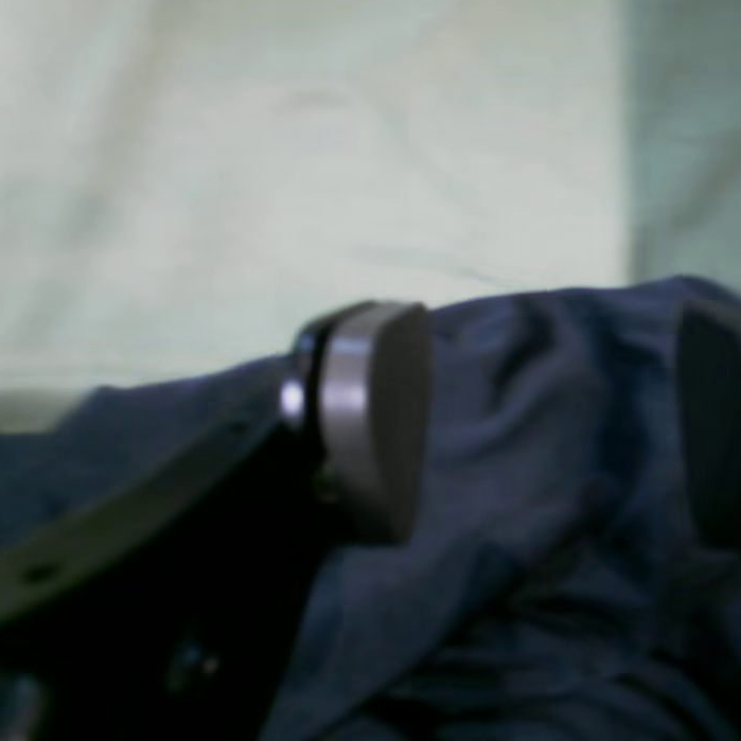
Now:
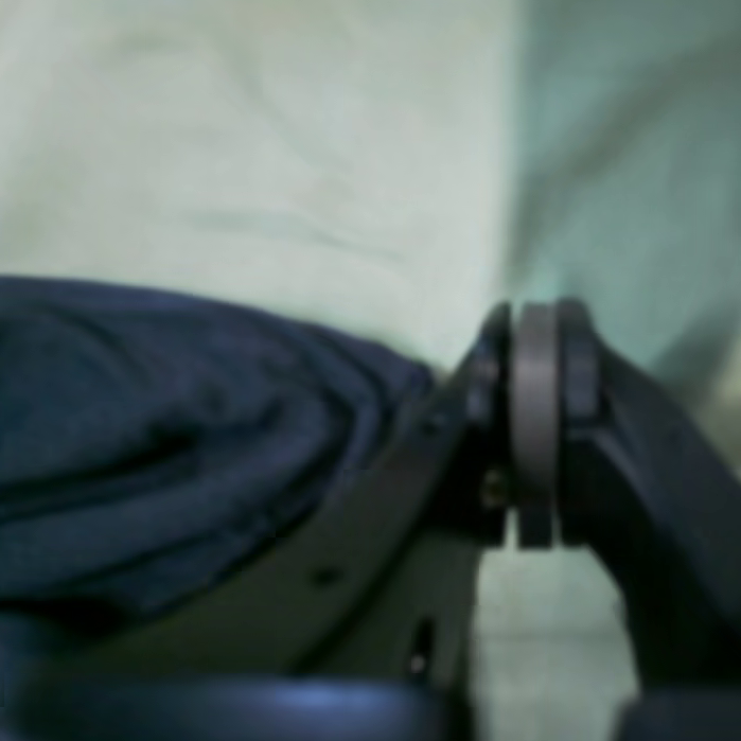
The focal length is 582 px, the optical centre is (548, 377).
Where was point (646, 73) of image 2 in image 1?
[726, 142]
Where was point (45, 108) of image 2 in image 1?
[215, 145]
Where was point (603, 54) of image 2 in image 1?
[692, 124]
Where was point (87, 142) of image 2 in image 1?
[256, 178]
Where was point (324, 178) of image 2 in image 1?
[467, 219]
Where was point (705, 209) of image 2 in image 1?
out of view
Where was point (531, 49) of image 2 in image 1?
[634, 116]
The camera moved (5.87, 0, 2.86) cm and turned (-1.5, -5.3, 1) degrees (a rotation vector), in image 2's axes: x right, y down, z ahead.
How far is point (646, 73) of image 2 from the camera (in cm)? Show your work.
Same point in image 1: (726, 142)
Lens distortion: small
Corrected for the turn = (726, 142) rotated by (1.5, 5.3, -1) degrees = (785, 112)
Shift in x = 785 - 646 = 139 px
Pixels from centre = 785 - 548 = 237 px
Depth = (focal length * move right - pixels from centre * move ahead) / shift = (582 * 5.87 - 237 * 2.86) / 139 = (3416.34 - 677.82) / 139 = 2738.52 / 139 = 19.7 cm
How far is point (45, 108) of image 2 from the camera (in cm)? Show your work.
Same point in image 1: (215, 145)
Lens distortion: too large to triangulate
Depth by eye: about 17.7 cm
